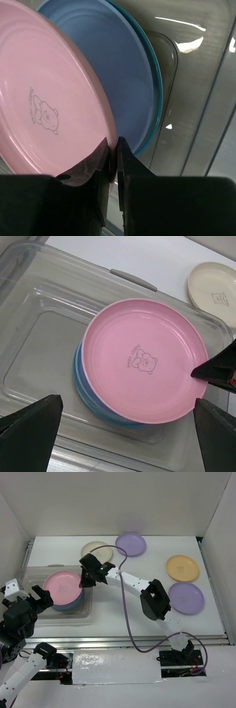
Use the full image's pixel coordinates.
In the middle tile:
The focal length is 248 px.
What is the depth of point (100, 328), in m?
0.37
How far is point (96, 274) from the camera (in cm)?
43.5
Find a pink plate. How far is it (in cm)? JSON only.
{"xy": [142, 360], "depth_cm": 38.0}
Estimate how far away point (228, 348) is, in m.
0.35
